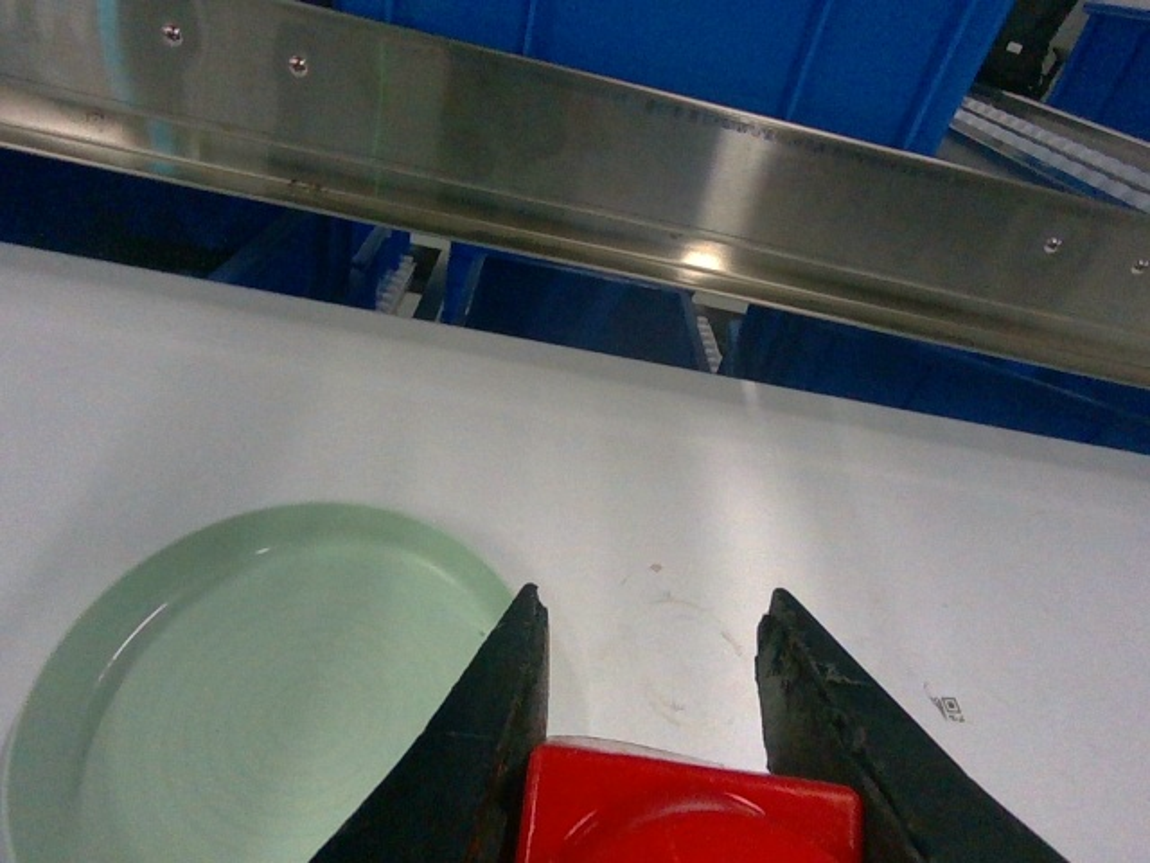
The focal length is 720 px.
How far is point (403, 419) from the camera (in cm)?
40.5
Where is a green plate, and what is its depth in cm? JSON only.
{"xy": [236, 685], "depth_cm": 27.8}
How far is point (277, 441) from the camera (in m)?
0.38
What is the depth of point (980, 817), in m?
0.06
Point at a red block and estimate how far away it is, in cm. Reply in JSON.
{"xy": [692, 818], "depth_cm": 6.6}
